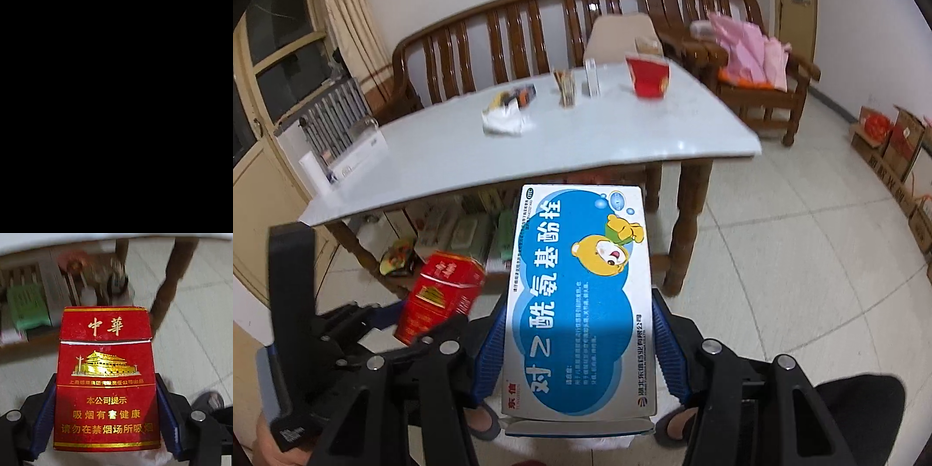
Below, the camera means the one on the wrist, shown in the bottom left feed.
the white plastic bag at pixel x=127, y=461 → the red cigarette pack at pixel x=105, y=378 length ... 33 cm
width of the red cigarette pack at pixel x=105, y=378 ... 5 cm
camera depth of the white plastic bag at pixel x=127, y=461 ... 33 cm
